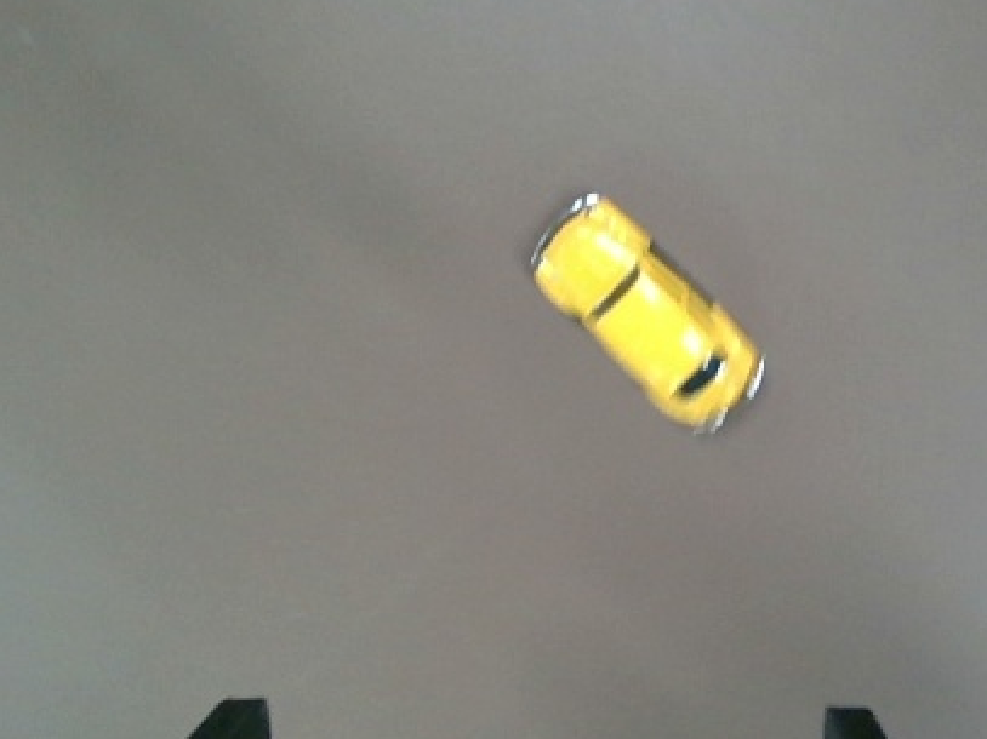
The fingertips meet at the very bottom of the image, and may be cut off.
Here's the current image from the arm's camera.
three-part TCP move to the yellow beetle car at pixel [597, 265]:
0.5 centimetres right, 8.2 centimetres up, 23.7 centimetres forward
